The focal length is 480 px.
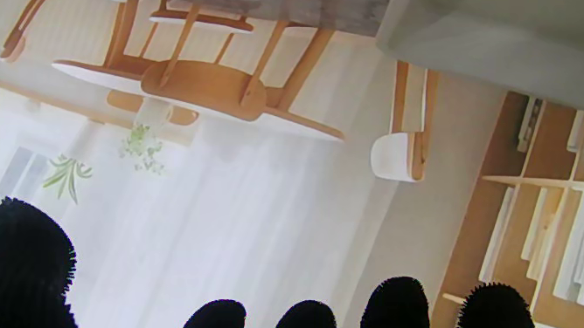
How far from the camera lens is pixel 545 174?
1.429 ft

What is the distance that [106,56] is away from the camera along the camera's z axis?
61.9 centimetres

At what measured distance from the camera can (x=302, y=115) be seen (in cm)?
50.8

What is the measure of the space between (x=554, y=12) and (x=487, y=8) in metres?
0.042

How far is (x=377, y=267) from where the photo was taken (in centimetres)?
44.0

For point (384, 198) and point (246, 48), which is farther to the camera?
point (246, 48)

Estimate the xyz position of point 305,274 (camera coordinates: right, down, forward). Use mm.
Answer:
(12, 105, 452)

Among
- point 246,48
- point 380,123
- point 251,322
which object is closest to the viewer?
point 251,322

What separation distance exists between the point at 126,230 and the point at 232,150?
149mm

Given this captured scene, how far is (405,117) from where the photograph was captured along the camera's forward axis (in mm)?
484

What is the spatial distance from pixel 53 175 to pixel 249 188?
0.878ft

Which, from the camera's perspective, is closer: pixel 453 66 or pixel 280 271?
pixel 453 66

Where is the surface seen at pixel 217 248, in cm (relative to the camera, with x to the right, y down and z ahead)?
(-7.7, 8.6, 48.1)

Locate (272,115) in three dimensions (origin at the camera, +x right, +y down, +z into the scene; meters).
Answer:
(-0.023, -0.051, 0.514)

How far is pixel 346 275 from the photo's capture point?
444 mm

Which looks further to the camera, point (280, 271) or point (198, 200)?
point (198, 200)

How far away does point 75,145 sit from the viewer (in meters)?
0.581

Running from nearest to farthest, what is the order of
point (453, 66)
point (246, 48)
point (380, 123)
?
point (453, 66) → point (380, 123) → point (246, 48)

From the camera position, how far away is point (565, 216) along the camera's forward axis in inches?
16.54

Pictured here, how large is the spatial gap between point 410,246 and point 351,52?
0.700ft

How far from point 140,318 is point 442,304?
0.962 ft

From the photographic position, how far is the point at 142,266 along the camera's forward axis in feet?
1.623

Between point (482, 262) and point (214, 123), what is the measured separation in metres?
0.301
